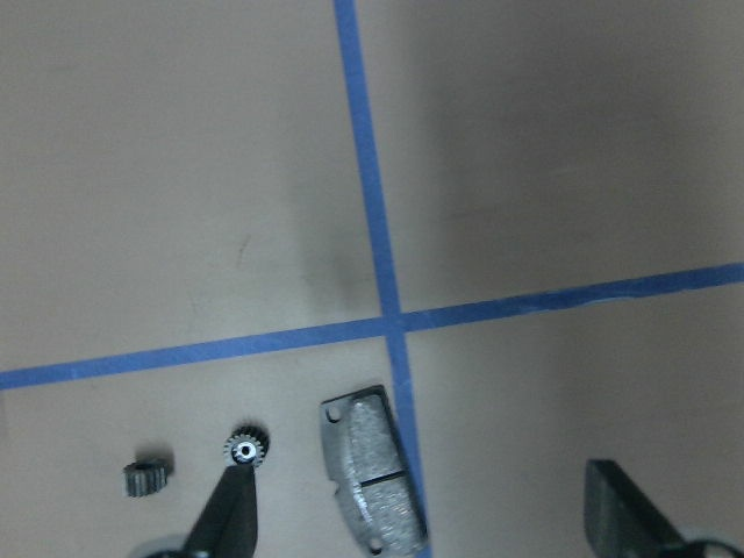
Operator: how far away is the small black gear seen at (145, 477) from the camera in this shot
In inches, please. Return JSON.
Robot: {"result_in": 10.8}
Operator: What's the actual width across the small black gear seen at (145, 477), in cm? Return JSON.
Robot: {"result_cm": 2.0}
